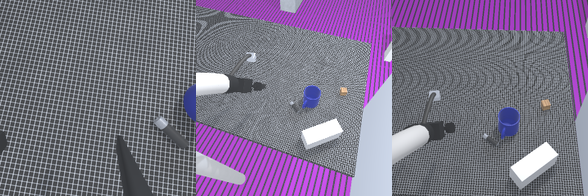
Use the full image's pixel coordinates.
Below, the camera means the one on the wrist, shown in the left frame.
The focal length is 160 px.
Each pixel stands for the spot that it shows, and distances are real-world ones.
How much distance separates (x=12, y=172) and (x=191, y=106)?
335 millimetres

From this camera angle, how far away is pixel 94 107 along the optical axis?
0.306 meters

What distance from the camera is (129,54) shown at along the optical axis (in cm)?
33.3

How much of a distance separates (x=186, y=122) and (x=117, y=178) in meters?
0.166

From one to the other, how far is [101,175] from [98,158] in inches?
1.10

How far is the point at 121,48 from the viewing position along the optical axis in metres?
0.333

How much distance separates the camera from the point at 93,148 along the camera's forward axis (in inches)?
11.53

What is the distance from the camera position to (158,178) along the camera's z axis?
0.972ft

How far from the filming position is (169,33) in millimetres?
350

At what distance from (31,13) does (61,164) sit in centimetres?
30.2

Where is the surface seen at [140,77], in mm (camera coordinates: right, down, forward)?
(81, -40, 326)

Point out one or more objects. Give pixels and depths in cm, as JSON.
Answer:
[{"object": "battery", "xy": [171, 132], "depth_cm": 29.5}]

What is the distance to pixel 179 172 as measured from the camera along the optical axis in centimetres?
30.2

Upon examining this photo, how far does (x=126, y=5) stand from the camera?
1.156ft

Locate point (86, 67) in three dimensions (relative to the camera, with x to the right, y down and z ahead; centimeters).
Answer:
(-2.4, -6.0, 31.9)
